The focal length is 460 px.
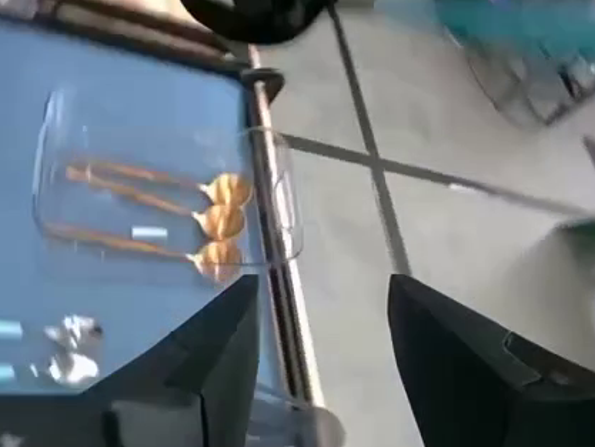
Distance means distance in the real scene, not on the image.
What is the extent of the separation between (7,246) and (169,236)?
0.159 metres

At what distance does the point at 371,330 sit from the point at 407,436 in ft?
1.211

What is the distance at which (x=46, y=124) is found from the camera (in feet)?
1.689

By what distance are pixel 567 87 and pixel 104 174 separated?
12.675 feet

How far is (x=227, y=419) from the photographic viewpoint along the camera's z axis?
70 mm

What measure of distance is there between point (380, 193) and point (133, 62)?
5.256 ft

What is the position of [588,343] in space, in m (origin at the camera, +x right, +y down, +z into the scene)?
(1.494, 0.615, 2.392)

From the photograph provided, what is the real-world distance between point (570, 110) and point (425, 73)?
1.284 metres

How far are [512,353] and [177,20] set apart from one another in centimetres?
72.5

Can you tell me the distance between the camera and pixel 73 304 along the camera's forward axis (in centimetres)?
44.5

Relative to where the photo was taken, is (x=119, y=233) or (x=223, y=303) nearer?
(x=223, y=303)

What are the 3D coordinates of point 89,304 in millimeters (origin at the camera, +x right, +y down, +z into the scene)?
(-204, 80, 452)

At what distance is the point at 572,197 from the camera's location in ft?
10.063

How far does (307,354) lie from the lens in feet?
1.755

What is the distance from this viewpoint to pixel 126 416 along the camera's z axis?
0.035m

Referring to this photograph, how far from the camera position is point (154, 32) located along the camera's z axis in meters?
0.652

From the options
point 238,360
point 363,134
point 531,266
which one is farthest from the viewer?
point 531,266

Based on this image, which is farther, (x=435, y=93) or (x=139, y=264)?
(x=435, y=93)

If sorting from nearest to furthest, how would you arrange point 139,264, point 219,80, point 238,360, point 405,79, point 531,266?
point 238,360 → point 139,264 → point 219,80 → point 531,266 → point 405,79

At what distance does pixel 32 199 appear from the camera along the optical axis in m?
0.470

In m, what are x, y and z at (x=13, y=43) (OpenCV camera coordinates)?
(-0.338, -0.214, 0.540)

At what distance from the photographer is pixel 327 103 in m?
2.212

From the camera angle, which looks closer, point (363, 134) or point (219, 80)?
point (219, 80)
